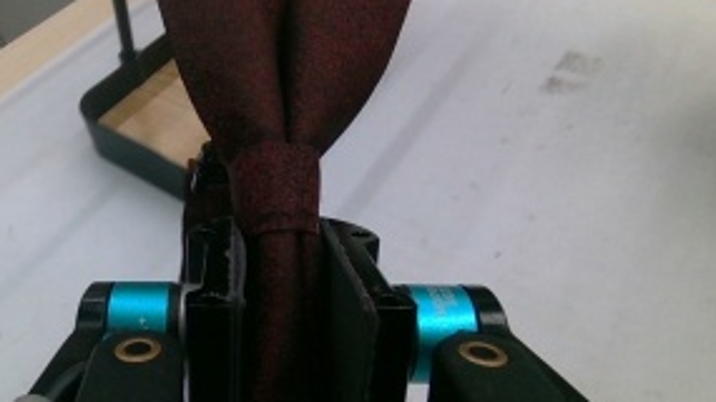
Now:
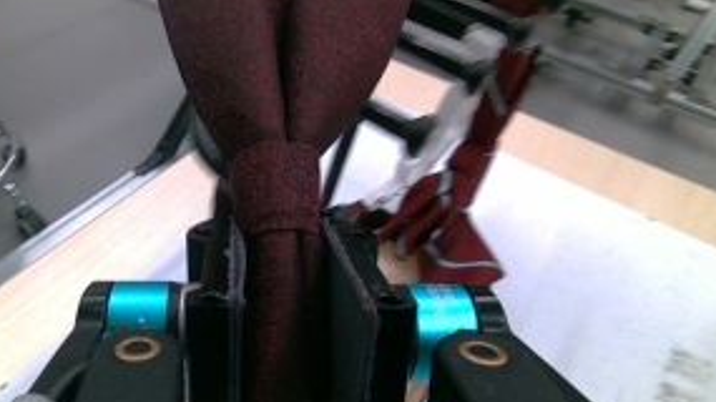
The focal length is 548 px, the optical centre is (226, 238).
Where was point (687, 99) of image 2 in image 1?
out of view
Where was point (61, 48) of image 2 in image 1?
out of view
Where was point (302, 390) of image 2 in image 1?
on the gripper
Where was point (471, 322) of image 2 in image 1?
on the gripper
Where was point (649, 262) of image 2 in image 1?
out of view
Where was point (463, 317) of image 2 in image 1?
on the gripper
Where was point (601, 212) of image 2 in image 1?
out of view
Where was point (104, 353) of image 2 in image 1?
on the gripper
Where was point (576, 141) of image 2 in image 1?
out of view
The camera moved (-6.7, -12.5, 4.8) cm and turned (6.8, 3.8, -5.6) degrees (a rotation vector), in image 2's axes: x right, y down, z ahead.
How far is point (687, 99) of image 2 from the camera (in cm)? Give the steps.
Same point in image 1: out of view, so can't triangulate
Depth ≈ 168.9 cm
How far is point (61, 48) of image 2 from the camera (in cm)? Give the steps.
Same point in image 1: out of view, so can't triangulate
Depth ≈ 174.5 cm
